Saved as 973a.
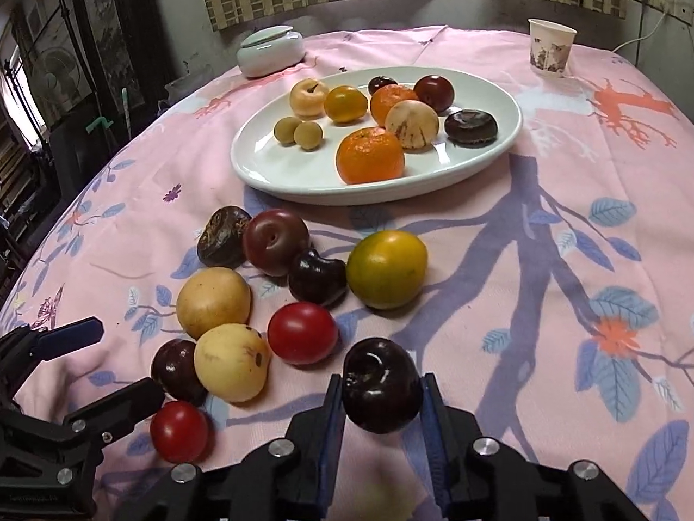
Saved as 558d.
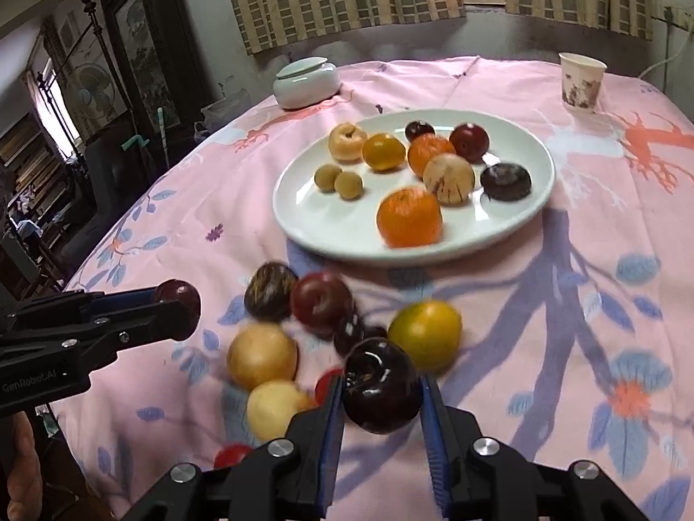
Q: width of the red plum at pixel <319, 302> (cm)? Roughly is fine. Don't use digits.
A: Four centimetres.
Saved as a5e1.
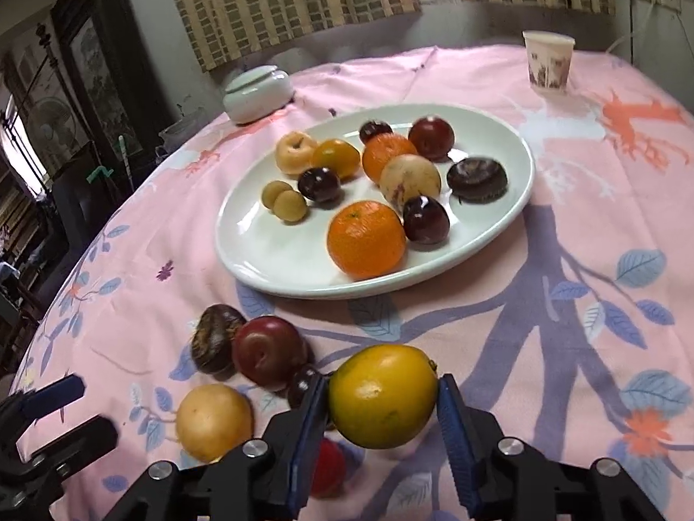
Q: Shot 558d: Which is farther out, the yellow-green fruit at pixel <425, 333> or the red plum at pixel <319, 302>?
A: The red plum.
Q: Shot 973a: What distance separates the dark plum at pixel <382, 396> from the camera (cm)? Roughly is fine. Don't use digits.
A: Ten centimetres.
